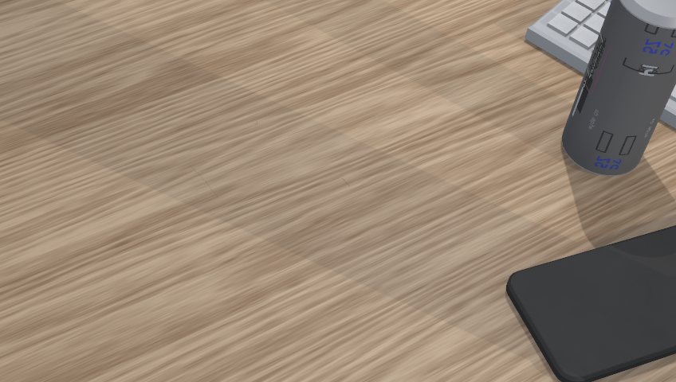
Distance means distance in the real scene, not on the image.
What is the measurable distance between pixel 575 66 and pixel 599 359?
0.799 ft

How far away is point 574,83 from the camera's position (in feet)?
2.41

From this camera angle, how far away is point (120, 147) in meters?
0.66

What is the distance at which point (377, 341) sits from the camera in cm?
58.4

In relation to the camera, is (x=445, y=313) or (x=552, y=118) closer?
(x=445, y=313)

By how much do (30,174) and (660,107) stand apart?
0.39 meters

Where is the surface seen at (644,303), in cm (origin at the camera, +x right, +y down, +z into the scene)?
(17.8, 6.5, 60.7)

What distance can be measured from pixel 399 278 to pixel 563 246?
10.7 centimetres

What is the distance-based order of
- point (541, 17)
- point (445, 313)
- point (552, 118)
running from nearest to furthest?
point (445, 313) → point (552, 118) → point (541, 17)

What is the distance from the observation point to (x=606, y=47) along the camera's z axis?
0.61 meters

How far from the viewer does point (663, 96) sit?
62.6 cm

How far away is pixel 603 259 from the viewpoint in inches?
24.63

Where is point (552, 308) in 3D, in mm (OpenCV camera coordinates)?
(123, 67, 599)

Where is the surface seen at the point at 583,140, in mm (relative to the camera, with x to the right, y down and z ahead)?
(155, -32, 664)

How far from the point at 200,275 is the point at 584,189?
0.25 m

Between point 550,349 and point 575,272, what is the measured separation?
0.06m

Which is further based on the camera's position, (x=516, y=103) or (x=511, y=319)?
(x=516, y=103)

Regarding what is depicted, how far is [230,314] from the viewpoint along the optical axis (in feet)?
1.93

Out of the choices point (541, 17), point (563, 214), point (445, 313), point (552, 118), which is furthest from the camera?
point (541, 17)

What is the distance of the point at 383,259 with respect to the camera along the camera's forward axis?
0.62 metres

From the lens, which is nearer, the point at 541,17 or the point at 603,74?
the point at 603,74

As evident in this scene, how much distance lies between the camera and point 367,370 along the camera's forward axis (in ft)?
1.88
